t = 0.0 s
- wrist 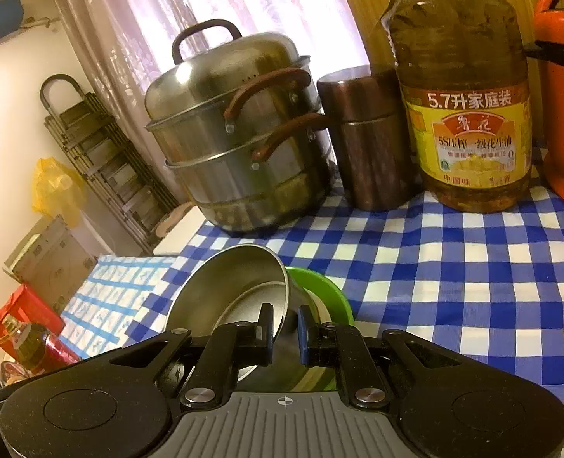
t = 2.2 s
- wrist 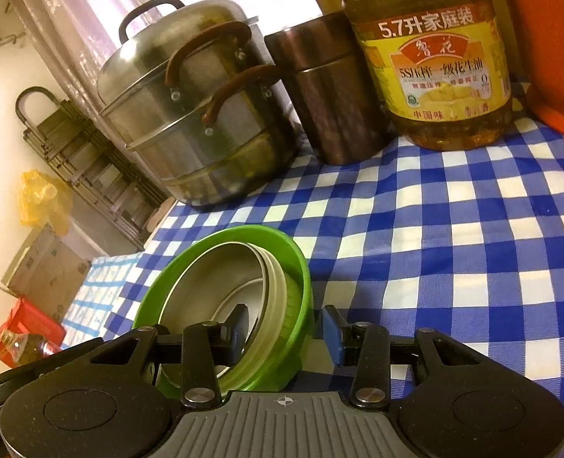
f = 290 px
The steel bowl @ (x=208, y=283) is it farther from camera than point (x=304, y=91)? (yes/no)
no
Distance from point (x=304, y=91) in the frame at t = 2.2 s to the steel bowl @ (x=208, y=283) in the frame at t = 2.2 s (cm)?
25.8
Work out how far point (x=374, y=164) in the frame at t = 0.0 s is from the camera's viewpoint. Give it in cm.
37.3
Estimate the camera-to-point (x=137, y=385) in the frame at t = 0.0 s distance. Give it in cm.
5.5
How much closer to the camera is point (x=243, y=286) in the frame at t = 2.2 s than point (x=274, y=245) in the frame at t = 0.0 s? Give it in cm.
21.4
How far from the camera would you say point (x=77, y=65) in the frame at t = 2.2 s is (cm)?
136.1
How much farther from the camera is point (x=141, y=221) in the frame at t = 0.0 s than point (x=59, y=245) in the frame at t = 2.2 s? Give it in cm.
83.0
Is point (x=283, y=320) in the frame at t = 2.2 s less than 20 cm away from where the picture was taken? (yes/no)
yes
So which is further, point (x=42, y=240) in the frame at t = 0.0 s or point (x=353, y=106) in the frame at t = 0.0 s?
point (x=42, y=240) in the frame at t = 0.0 s
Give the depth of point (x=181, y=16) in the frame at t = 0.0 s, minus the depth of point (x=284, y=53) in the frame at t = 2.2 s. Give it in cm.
85.3
